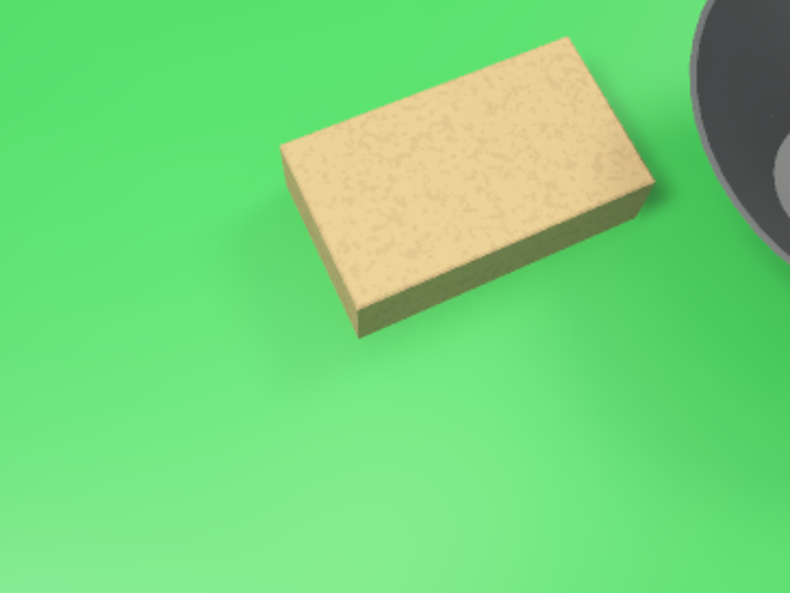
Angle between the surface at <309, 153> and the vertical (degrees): 90
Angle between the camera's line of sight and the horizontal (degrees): 70
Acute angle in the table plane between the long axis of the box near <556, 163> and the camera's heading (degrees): 63
